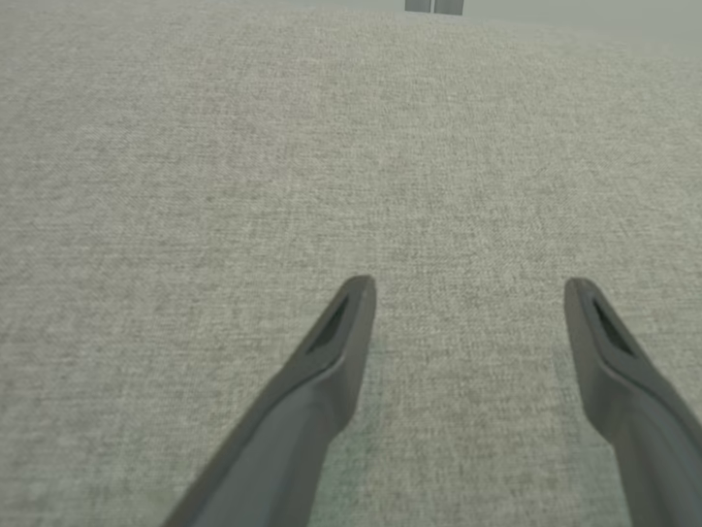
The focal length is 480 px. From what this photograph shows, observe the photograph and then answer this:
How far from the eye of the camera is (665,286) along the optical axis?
0.122 m

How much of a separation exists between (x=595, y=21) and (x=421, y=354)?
65.9 centimetres

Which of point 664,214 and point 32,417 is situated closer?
point 32,417

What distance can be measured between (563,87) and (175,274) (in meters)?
0.179

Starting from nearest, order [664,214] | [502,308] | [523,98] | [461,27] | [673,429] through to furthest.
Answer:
[673,429] < [502,308] < [664,214] < [523,98] < [461,27]

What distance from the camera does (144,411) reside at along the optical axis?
109 millimetres

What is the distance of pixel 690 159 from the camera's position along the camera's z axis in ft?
0.534

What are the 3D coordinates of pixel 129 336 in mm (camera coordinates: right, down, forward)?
(-50, 17, 121)

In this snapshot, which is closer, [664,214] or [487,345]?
[487,345]

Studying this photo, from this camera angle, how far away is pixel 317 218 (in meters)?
0.145

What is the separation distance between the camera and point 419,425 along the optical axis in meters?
0.102

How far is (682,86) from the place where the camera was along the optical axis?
0.687 ft

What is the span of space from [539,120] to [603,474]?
0.458ft

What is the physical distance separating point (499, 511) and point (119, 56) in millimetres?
225

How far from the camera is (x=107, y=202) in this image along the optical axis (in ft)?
0.503

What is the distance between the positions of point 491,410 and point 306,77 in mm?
159

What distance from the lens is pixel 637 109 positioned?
7.49 inches

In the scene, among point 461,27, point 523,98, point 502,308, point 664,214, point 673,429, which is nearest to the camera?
point 673,429

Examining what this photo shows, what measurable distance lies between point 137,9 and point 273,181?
6.70 inches

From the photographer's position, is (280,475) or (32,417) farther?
(32,417)

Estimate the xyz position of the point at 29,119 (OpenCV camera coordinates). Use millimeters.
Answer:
(-109, -49, 185)

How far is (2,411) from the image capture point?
0.112m

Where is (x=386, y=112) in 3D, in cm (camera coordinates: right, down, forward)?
(1.4, -5.9, 18.7)
